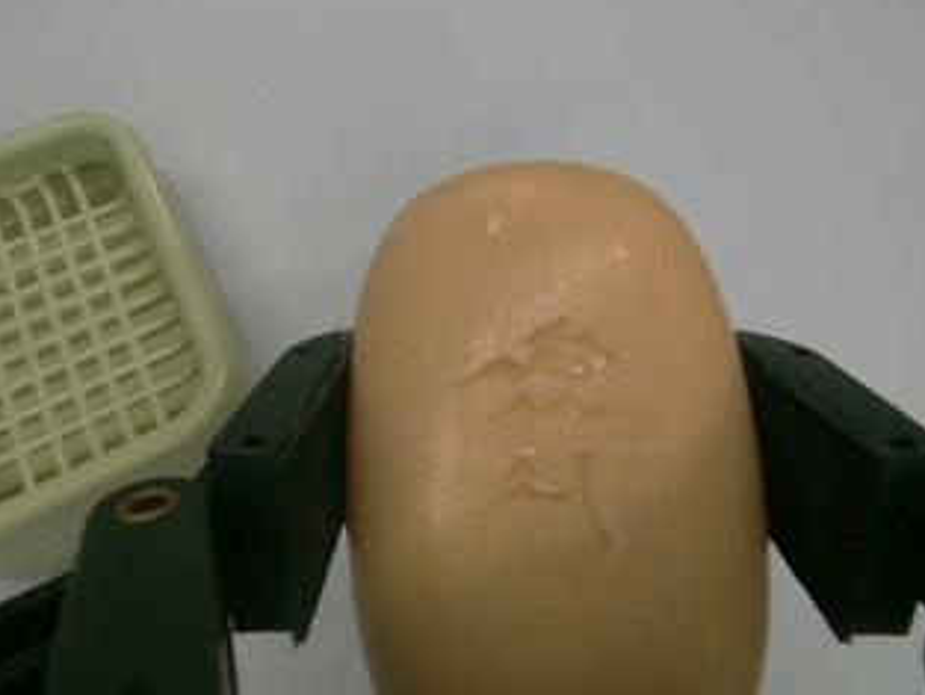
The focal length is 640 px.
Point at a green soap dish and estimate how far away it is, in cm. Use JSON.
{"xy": [51, 365], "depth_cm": 18.0}
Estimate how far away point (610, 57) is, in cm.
25.7
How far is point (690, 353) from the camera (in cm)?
8.1
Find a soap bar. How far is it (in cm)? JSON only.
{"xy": [557, 489], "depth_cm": 7.4}
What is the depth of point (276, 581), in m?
0.069
